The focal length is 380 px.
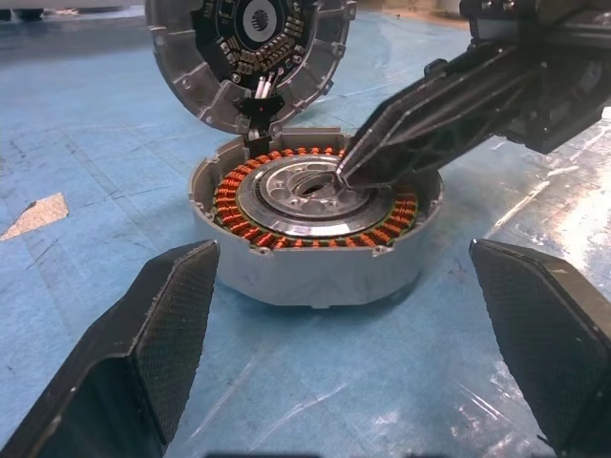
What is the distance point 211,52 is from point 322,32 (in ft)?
0.19

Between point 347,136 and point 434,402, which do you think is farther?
point 347,136

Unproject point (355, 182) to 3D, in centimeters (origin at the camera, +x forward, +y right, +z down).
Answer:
(12.9, 1.7, -1.7)

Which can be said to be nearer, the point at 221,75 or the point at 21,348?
the point at 21,348

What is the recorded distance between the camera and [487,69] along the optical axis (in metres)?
0.12

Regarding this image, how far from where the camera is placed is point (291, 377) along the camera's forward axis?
11.5 cm

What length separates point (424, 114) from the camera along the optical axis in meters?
0.12

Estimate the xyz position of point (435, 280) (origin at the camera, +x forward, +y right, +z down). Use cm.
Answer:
(14.8, 5.1, 1.9)

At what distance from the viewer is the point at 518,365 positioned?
0.269 feet

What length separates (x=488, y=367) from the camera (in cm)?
11.8

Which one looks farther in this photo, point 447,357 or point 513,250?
point 447,357

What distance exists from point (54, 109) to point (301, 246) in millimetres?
260

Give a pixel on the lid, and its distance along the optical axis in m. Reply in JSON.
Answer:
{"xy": [249, 57], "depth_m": 0.164}

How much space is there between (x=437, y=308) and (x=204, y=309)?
0.09 m

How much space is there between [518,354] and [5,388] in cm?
13.9

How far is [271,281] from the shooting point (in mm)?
118

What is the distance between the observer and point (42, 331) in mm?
125

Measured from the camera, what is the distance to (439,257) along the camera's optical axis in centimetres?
15.9
